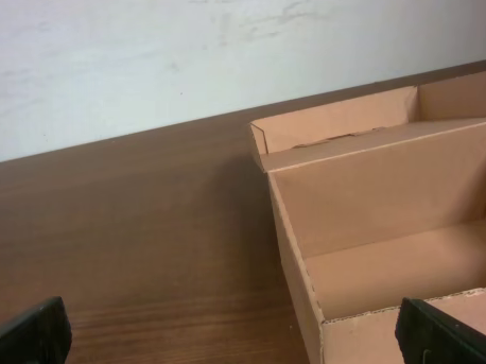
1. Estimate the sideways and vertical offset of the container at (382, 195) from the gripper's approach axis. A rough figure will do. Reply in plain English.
The alignment correction needed for the container at (382, 195) in the gripper frame is 12 centimeters to the right and 5 centimeters down.
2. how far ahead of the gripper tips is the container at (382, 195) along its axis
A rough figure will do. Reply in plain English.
Ignoring sideways offset, the container at (382, 195) is ahead of the fingertips along the gripper's axis by 18 centimeters.
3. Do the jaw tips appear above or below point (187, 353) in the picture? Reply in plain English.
The jaw tips appear above point (187, 353) in the picture.
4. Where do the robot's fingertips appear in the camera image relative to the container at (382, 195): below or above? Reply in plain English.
In the camera image, the robot's fingertips are below the container at (382, 195).
